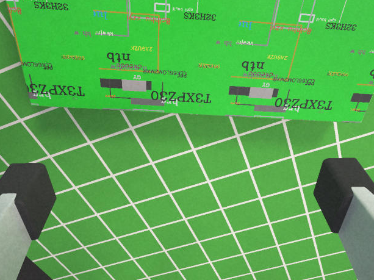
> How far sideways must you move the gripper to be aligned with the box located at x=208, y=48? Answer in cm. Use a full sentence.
The left-right offset of the box located at x=208, y=48 with respect to the end effector is 1.2 centimetres to the right.
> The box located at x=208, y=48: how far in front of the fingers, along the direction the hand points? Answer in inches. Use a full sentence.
Ignoring sideways offset, the box located at x=208, y=48 is ahead of the fingertips along the gripper's pointing direction by 3.2 inches.
